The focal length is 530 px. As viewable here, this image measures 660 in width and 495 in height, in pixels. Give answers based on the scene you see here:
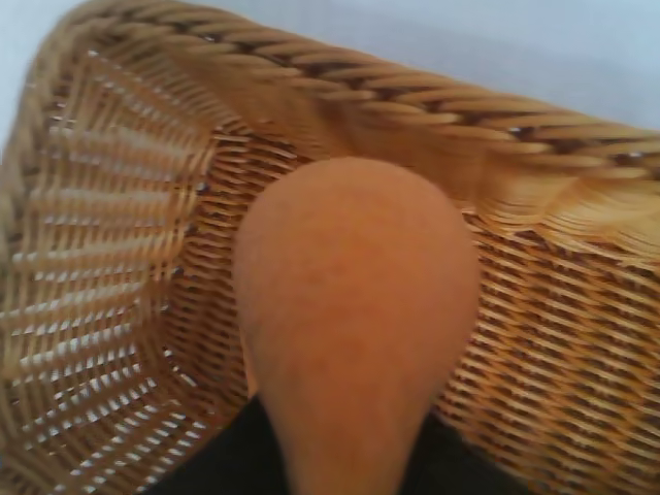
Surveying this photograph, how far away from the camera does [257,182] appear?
244 mm

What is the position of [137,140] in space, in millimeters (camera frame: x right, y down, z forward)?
(-81, -39, 220)

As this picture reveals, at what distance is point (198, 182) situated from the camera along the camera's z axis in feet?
0.822

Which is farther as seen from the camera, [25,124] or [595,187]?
[25,124]

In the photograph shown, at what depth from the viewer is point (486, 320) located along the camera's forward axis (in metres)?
0.219

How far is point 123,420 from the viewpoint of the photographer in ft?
0.776

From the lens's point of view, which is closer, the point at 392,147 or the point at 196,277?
the point at 392,147

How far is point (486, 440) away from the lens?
21.9cm

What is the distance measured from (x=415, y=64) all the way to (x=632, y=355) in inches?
5.74

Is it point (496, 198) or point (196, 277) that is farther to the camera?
point (196, 277)

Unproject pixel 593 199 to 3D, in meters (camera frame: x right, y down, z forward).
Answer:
(0.075, -0.011, 0.154)

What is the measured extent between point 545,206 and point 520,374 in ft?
0.241

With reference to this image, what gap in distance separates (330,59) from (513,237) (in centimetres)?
10.8

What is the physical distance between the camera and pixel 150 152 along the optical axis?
22.7 cm

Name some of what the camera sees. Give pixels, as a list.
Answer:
- orange (356, 308)

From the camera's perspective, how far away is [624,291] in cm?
20.5

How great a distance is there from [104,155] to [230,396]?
0.122 m

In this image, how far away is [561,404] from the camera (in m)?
0.211
